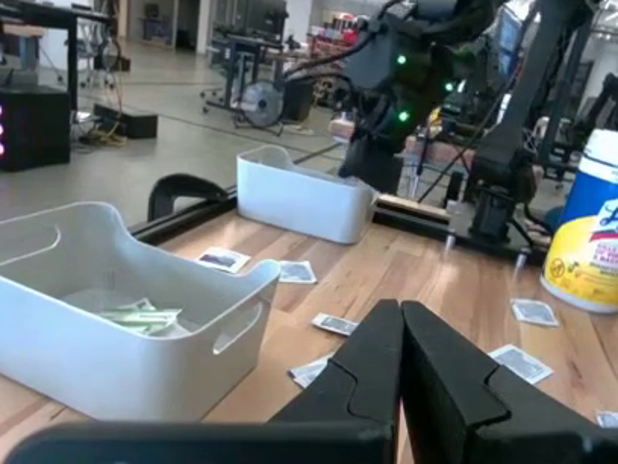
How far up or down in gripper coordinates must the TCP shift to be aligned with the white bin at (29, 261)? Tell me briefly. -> You'd move 8.4 centimetres down.
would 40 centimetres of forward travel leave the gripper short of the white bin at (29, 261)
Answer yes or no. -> no
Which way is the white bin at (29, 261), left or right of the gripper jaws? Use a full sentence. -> The lateral correction needed for the white bin at (29, 261) is to the left.
